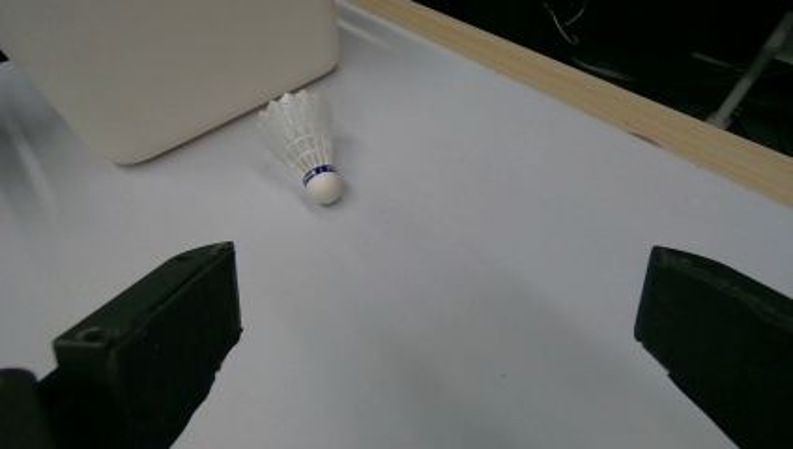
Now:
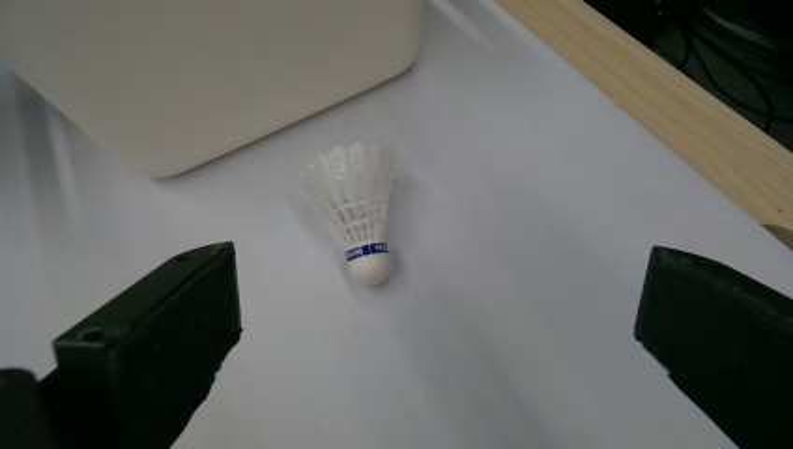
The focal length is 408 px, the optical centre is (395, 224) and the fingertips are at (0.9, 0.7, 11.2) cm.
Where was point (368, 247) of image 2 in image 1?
[319, 168]
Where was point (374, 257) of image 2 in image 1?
[326, 175]
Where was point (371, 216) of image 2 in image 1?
[319, 145]
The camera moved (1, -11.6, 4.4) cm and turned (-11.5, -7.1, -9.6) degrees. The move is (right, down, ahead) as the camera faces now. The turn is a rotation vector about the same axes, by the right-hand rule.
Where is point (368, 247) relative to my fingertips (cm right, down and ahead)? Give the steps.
Same point in image 1: (319, 168)
Lens distortion: small
With the camera's turn undone = (319, 168) rotated by (11.5, 7.1, 9.6) degrees = (386, 74)
Disparity in y = 74 − 247 = -173 px
Pixels from centre = 74 − 224 = -150 px
Depth = (focal length × move down − pixels from centre × move ahead) ÷ disparity = (408 × (-11.6) − (-150) × 4.4) ÷ (-173) = (-4732.8 − (-660)) ÷ (-173) = -4072.8 ÷ (-173) = 23.5 cm
Right of the camera = (x − centre x) × depth ÷ focal length = (368 − 395) × 23.5 ÷ 408 = -1.6 cm
Down from the camera = (y − centre y) × depth ÷ focal length = (247 − 224) × 23.5 ÷ 408 = 1.3 cm
Offset = (right, down, depth) − fingertips = (-1.6, 1.3, 23.5) − (0.9, 0.7, 11.2) = (-2.5, 0.6, 12.3) cm
Would closing now pinch that exact spot? no
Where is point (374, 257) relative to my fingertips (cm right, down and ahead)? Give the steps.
Same point in image 1: (326, 175)
Lens distortion: small
With the camera's turn undone = (326, 175) rotated by (11.5, 7.1, 9.6) degrees = (392, 83)
Disparity in y = 83 − 257 = -174 px
Pixels from centre = 83 − 224 = -141 px
Depth = (focal length × move down − pixels from centre × move ahead) ÷ disparity = (408 × (-11.6) − (-141) × 4.4) ÷ (-174) = (-4732.8 − (-620.4)) ÷ (-174) = -4112.4 ÷ (-174) = 23.6 cm
Right of the camera = (x − centre x) × depth ÷ focal length = (374 − 395) × 23.6 ÷ 408 = -1.2 cm
Down from the camera = (y − centre y) × depth ÷ focal length = (257 − 224) × 23.6 ÷ 408 = 1.9 cm
Offset = (right, down, depth) − fingertips = (-1.2, 1.9, 23.6) − (0.9, 0.7, 11.2) = (-2.1, 1.2, 12.4) cm
Would closing now pinch that exact spot? no
